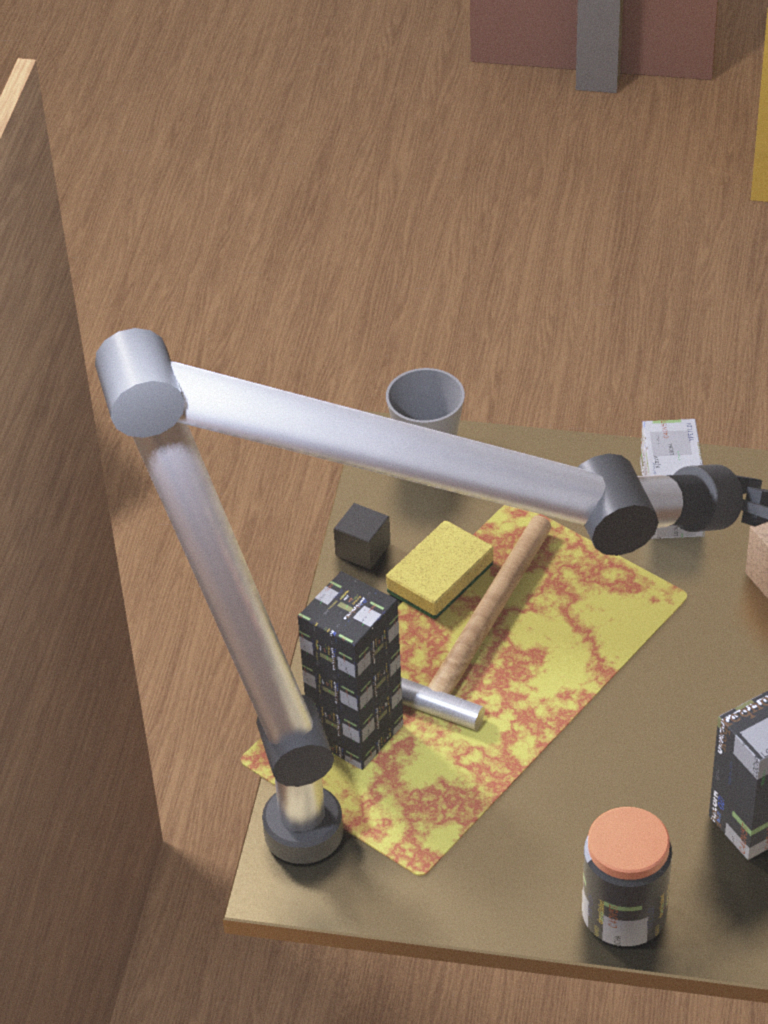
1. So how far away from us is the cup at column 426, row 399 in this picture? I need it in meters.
2.95 m
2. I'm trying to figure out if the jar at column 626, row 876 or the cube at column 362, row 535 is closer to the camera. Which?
the jar
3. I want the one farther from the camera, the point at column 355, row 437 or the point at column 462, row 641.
the point at column 462, row 641
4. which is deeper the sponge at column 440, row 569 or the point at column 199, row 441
the point at column 199, row 441
